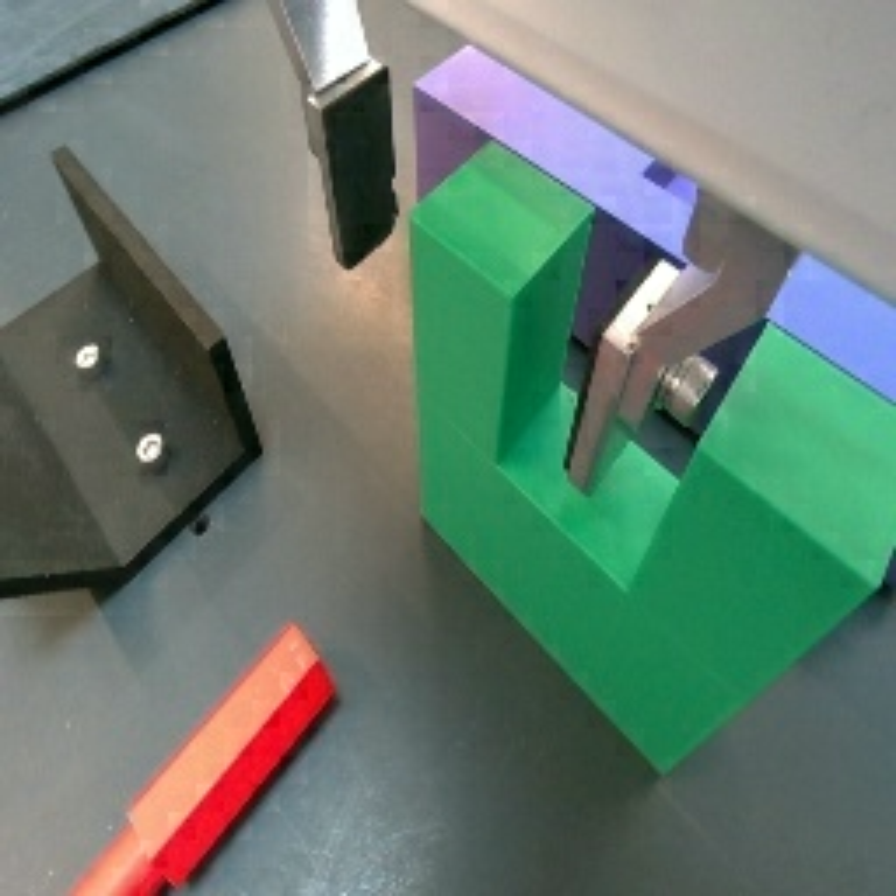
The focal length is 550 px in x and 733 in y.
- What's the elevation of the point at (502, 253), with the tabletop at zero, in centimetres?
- 9.9cm.
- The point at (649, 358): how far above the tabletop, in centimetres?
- 9.8cm.
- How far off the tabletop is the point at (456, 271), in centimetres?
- 9.5cm.
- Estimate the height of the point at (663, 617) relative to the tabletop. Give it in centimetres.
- 5.7cm.
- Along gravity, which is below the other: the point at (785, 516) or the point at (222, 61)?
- The point at (222, 61).
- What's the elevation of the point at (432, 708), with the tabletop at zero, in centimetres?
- 0.0cm.
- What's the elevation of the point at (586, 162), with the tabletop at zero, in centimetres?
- 5.3cm.
